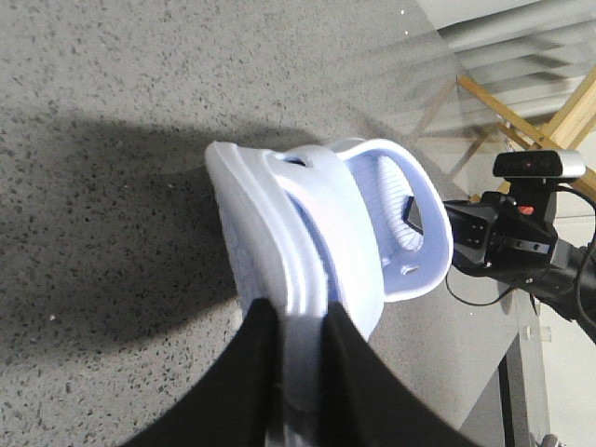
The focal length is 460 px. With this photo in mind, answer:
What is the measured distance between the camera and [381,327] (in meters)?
0.472

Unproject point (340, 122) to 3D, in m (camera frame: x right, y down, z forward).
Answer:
(0.039, -0.077, 0.429)

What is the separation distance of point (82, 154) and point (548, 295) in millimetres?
396

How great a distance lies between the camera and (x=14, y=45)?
17.9 centimetres

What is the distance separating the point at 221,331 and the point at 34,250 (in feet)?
0.383

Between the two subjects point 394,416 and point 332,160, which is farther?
point 332,160

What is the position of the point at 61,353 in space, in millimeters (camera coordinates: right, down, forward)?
(-94, 59, 184)

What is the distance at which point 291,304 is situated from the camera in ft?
0.338

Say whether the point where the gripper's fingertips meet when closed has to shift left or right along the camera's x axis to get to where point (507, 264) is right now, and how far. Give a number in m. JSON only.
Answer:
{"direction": "right", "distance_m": 0.167}

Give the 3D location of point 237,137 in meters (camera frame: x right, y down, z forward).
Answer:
(-0.039, -0.043, 0.294)

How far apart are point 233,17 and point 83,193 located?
16.4 cm

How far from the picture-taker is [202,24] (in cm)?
27.4

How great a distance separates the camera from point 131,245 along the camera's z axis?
217mm

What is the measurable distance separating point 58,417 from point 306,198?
131 mm

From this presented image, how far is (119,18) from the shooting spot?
8.76 inches

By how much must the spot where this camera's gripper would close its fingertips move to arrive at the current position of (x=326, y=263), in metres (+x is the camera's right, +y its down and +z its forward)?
(0.010, -0.014, 0.035)

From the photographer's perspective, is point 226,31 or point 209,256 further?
point 226,31

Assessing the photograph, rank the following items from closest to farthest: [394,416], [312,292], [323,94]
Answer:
[394,416]
[312,292]
[323,94]

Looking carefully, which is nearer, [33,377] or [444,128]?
[33,377]

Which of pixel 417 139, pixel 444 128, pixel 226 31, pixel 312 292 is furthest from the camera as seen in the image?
pixel 444 128

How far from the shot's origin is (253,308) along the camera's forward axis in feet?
0.345

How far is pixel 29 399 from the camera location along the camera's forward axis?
0.564 feet

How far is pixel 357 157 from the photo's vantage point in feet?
0.996

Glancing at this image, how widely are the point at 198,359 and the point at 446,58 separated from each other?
76.9 cm

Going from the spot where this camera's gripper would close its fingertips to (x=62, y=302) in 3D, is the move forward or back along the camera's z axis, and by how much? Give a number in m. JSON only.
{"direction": "forward", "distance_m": 0.070}

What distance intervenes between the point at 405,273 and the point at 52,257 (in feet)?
0.675

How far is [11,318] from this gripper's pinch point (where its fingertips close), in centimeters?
11.7
